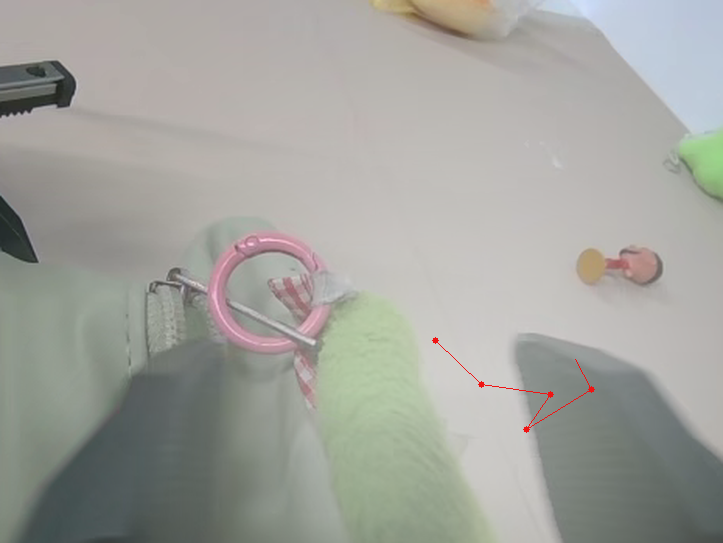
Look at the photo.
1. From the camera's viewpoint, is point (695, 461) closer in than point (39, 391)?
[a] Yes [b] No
a
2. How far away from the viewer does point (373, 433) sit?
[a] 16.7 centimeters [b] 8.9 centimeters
b
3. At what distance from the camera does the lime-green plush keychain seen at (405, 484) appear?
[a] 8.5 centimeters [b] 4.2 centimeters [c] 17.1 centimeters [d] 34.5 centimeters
a
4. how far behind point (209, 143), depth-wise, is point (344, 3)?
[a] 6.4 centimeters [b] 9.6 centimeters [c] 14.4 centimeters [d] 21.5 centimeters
d
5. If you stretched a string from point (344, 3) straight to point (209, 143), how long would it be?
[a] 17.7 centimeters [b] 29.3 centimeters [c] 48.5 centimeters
b
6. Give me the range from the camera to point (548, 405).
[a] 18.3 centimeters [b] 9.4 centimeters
b
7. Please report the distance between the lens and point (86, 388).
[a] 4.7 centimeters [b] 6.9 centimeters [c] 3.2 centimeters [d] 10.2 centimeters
d
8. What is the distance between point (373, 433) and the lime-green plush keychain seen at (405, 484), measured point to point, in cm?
0.8 centimeters
